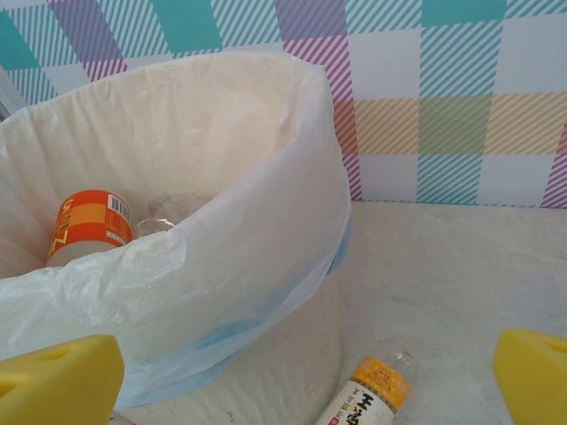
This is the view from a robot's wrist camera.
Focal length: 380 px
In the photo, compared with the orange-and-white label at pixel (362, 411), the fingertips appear higher.
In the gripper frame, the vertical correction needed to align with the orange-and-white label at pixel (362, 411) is 21.6 cm down.
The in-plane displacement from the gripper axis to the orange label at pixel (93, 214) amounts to 16.5 cm left and 6.0 cm down.
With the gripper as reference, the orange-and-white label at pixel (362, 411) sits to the right.
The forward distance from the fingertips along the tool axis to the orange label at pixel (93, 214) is 19.3 cm.
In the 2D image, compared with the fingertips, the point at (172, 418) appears lower.
